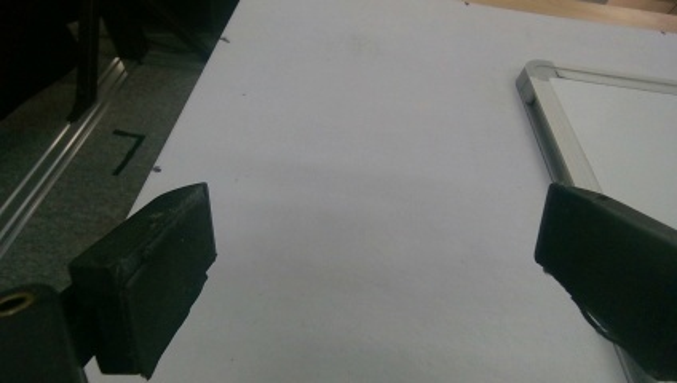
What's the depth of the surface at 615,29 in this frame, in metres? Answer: 0.334
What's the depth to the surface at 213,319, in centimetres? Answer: 13.4
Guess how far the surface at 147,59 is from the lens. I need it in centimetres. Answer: 120.7
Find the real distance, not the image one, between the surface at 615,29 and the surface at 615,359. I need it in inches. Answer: 13.1
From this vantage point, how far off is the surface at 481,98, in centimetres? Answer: 24.4
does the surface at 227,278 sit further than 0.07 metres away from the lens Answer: Yes
